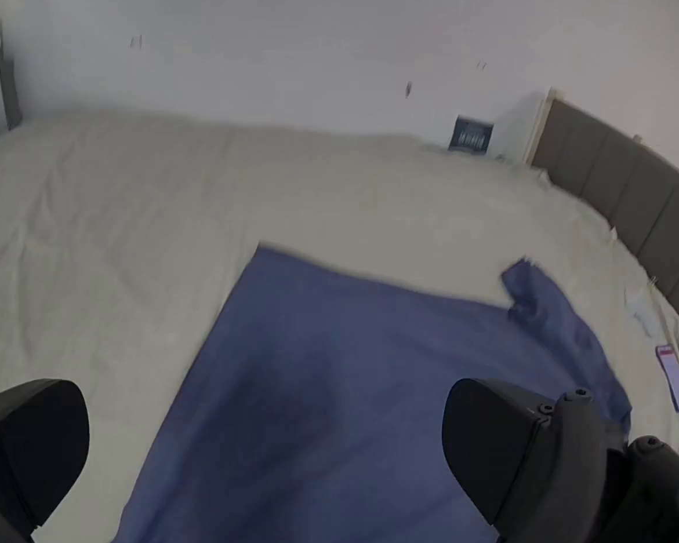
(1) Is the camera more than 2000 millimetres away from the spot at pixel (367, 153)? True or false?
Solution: False.
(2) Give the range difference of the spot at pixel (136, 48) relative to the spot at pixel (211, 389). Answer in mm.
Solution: 467 millimetres.
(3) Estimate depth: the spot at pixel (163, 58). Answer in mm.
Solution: 833 millimetres.
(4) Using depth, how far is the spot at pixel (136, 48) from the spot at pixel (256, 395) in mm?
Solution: 1161 millimetres.
